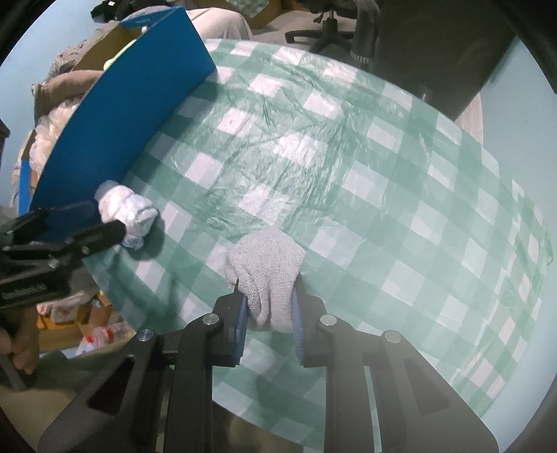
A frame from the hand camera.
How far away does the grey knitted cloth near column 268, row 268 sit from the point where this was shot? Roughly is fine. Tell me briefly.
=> 106 mm, roughly.
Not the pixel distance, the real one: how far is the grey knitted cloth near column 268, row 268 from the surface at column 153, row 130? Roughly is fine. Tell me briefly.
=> About 228 mm.
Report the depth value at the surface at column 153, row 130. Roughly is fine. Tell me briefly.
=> Looks like 217 mm.
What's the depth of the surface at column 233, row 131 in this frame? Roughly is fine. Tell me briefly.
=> Estimated at 199 mm.
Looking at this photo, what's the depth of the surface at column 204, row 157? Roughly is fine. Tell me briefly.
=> Depth: 200 mm.
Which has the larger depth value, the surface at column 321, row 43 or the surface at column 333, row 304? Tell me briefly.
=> That would be the surface at column 321, row 43.
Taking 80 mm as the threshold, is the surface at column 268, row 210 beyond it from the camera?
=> Yes
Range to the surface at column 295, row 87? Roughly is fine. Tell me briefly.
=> The camera is 196 mm from the surface at column 295, row 87.
